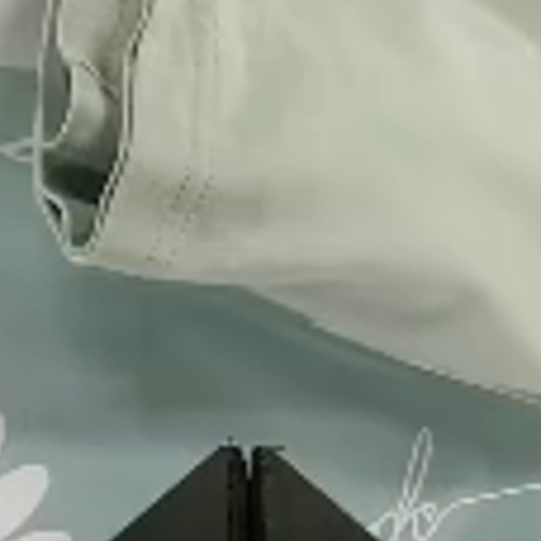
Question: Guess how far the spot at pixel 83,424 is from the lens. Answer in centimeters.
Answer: approx. 29.3 centimetres

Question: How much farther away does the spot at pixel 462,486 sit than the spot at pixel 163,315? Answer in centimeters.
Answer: approx. 6.4 centimetres

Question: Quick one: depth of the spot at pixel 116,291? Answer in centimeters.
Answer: approx. 29.9 centimetres

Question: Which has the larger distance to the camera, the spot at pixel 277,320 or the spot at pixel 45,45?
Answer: the spot at pixel 277,320

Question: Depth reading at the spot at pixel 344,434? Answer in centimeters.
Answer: approx. 34.2 centimetres

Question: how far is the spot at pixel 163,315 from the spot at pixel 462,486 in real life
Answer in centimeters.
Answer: approx. 12.6 centimetres

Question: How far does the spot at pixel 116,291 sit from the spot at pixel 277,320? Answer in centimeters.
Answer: approx. 5.2 centimetres

